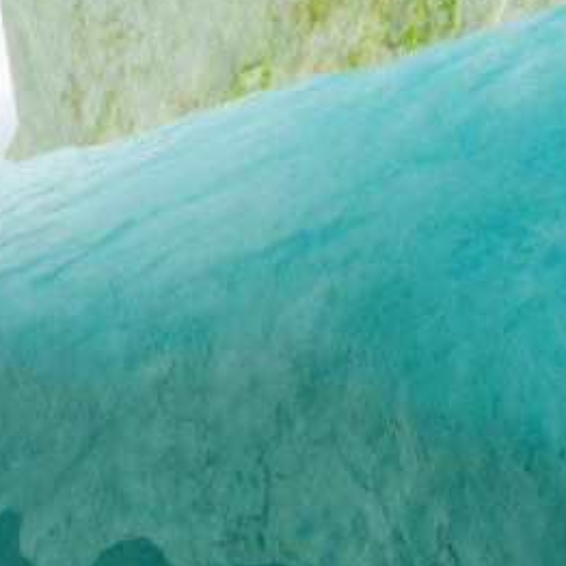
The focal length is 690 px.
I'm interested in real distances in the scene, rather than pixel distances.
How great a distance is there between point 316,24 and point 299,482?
10909 mm

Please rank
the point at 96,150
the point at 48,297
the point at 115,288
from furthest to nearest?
the point at 96,150 > the point at 48,297 > the point at 115,288

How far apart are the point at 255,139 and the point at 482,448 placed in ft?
32.3

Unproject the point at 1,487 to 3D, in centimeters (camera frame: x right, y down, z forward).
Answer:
(-722, 516, 1734)

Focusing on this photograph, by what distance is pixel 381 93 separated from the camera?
47.5ft

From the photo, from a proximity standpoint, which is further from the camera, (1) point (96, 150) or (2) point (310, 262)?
(1) point (96, 150)

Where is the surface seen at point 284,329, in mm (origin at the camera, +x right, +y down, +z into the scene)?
(-25, 964, 14905)

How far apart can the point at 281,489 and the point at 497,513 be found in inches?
180

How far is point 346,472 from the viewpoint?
12.5 m

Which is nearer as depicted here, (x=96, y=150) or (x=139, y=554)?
(x=139, y=554)

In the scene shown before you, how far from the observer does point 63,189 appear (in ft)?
85.7

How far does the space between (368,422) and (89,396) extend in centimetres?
805

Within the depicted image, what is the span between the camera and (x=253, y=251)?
52.1ft

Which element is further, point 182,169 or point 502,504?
point 182,169

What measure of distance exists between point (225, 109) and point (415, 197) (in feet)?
24.4

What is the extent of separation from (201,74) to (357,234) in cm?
842

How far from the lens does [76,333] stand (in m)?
18.4

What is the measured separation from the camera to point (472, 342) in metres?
10.3

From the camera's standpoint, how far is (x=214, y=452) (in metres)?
14.6

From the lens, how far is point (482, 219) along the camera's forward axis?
11656 millimetres

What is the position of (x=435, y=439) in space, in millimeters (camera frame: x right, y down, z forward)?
(2329, 2410, 10993)

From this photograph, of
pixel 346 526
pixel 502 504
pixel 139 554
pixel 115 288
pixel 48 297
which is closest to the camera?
pixel 502 504

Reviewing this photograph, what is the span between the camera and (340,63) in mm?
15645
